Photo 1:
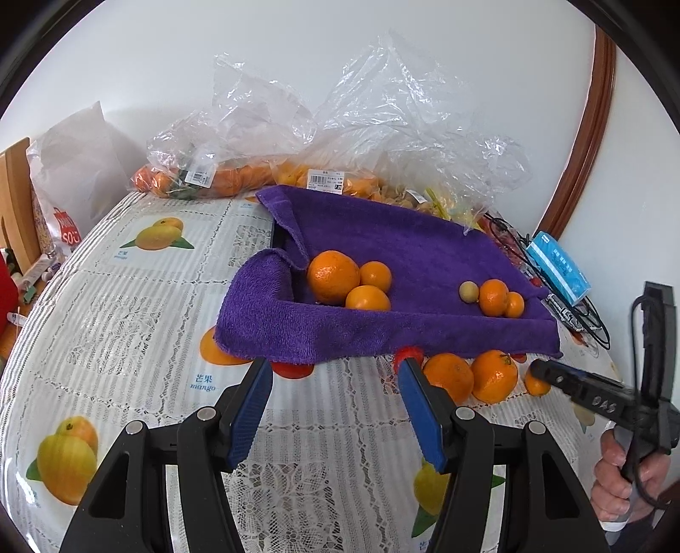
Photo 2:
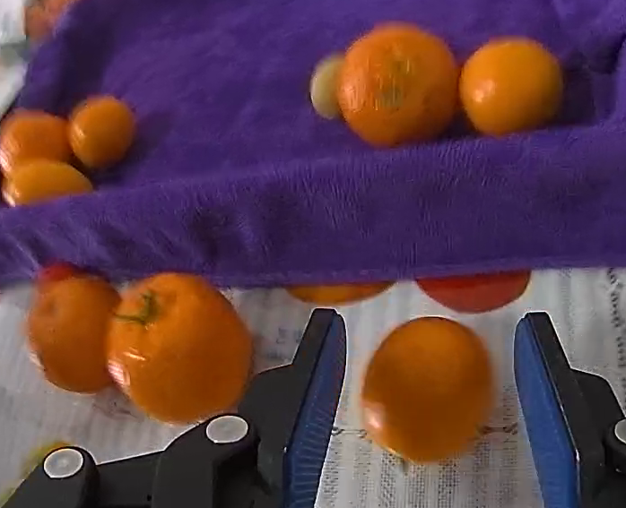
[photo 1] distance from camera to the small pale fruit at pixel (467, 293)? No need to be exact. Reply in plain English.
I'd estimate 26 centimeters.

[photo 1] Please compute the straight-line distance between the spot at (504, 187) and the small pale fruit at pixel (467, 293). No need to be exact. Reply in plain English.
Estimated: 20 centimeters.

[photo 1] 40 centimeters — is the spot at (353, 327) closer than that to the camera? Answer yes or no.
yes

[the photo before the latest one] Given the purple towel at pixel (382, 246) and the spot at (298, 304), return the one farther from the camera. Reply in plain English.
The farther one is the purple towel at pixel (382, 246).

